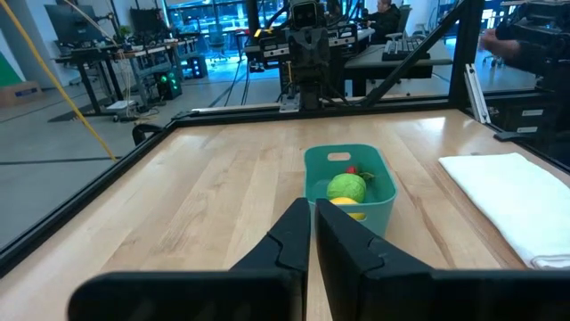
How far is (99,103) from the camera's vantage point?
4.570 m

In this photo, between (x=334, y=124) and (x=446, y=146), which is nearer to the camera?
(x=446, y=146)

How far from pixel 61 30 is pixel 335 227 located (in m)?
4.764

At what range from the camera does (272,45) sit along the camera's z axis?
1.801 ft

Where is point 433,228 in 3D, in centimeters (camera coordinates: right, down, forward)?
(17.0, 7.6, 33.5)

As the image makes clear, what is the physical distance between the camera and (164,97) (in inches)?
186.01

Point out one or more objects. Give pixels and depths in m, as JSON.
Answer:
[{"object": "green fruit", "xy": [346, 186], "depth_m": 0.367}]

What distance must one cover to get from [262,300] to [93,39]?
487.9cm

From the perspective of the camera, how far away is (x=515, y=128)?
72.3 centimetres

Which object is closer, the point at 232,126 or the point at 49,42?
the point at 232,126

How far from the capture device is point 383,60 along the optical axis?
1.031m

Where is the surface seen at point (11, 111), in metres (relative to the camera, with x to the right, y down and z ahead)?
(-4.994, -0.947, 5.160)

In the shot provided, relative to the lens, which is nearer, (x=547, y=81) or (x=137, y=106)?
(x=547, y=81)

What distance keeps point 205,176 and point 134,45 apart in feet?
15.195

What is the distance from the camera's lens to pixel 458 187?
0.404 m

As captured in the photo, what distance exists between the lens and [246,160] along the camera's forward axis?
21.72 inches

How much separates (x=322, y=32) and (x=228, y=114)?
38.4 centimetres

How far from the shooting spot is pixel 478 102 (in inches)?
24.98
